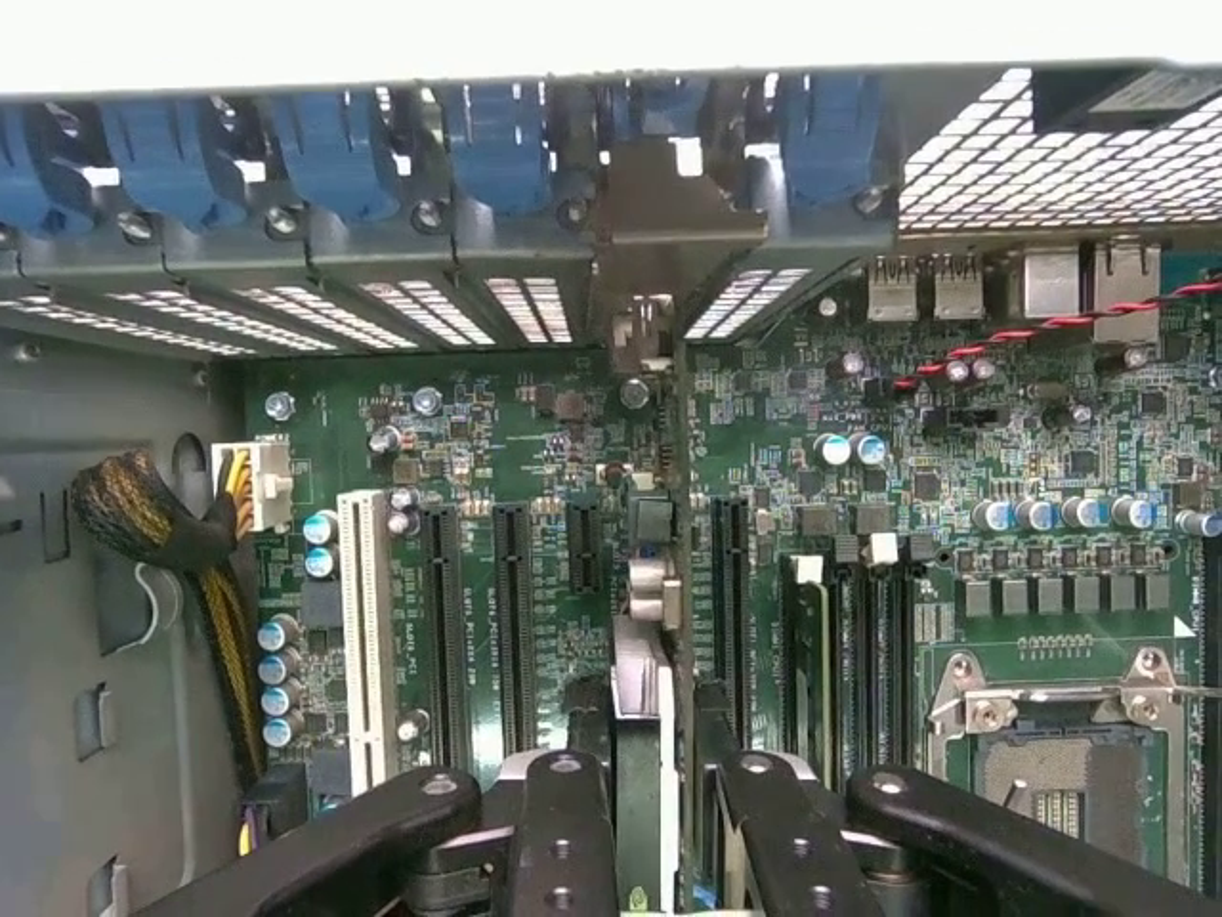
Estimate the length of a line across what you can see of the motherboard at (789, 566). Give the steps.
True size ≈ 27.6 cm
Edge pixels: (259, 537), (1204, 590)
Size in pixels = sqrt((1204 - 259)^2 + (590 - 537)^2) = 946 px
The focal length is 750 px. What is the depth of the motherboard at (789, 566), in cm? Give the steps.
Distance = focal length * true size / size in pixels = 750 * 27.6 / 946 = 21.9 cm
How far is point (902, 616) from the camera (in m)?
0.214
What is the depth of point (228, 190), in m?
0.096
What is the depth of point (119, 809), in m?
0.164
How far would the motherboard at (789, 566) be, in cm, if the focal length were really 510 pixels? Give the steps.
Distance = focal length * true size / size in pixels = 510 * 27.6 / 946 = 14.9 cm
